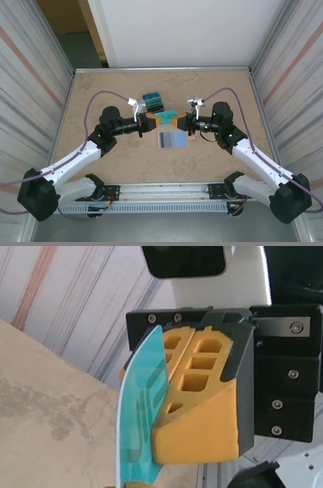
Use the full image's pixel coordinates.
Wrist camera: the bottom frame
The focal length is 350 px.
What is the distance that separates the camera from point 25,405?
20.57 inches

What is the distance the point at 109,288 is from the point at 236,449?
61.9 centimetres

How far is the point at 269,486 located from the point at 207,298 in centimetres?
31.9

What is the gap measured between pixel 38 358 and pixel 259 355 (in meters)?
0.545

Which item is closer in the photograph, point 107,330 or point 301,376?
point 301,376

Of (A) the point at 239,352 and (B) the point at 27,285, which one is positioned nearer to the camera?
(A) the point at 239,352

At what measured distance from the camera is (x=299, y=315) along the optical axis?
17.5 centimetres

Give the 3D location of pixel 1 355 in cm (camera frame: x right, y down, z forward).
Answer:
(-28.6, -2.1, 59.2)

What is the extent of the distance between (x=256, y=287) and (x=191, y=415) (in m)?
0.088

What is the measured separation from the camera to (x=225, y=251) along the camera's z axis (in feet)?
0.547

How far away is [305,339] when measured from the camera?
0.577ft

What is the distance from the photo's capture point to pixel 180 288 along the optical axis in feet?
0.646

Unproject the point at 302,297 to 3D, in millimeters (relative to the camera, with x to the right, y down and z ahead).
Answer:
(86, -43, 225)

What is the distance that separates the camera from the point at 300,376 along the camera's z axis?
0.584 ft

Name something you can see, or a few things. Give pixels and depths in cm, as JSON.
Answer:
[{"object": "teal card", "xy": [135, 414], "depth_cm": 10.8}]

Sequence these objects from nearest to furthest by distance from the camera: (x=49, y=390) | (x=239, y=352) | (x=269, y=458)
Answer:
1. (x=239, y=352)
2. (x=49, y=390)
3. (x=269, y=458)

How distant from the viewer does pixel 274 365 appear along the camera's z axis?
18.1 cm

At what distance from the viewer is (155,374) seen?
0.411 ft
